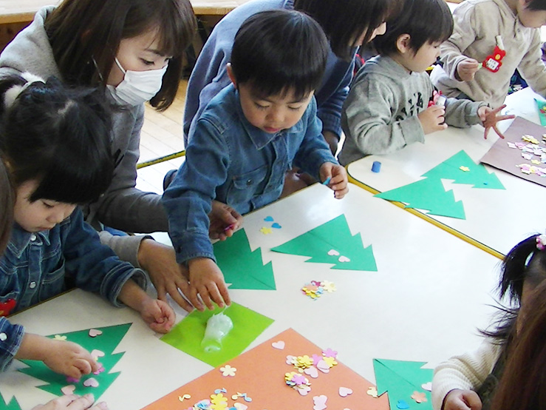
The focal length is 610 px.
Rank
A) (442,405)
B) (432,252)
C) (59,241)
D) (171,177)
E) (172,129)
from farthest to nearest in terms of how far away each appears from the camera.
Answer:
(172,129) > (171,177) > (432,252) > (59,241) > (442,405)

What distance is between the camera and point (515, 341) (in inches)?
28.6

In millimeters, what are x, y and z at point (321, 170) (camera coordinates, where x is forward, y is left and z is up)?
(1507, -118, 84)

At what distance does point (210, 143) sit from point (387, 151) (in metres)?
0.65

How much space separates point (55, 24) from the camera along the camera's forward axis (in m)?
1.30

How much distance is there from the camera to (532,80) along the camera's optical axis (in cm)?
240

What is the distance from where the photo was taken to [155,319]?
1043 millimetres

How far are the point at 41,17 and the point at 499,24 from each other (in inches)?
64.2

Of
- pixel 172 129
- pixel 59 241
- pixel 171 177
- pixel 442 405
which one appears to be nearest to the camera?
pixel 442 405

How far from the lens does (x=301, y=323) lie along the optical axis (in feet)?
3.61

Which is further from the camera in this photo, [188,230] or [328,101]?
[328,101]

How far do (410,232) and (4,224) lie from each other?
3.17ft

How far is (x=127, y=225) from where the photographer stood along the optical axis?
1519 mm

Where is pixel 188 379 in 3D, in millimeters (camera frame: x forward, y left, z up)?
(949, 132, -270)

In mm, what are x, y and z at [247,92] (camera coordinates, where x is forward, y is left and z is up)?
(1288, 53, 235)

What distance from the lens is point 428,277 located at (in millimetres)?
1274

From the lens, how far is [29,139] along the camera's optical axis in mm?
972

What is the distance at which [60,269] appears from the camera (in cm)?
114

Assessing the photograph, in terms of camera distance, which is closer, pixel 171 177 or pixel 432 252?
pixel 432 252

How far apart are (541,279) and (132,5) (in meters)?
0.92

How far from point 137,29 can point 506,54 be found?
156 centimetres

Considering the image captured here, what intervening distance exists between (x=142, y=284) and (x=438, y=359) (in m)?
0.54
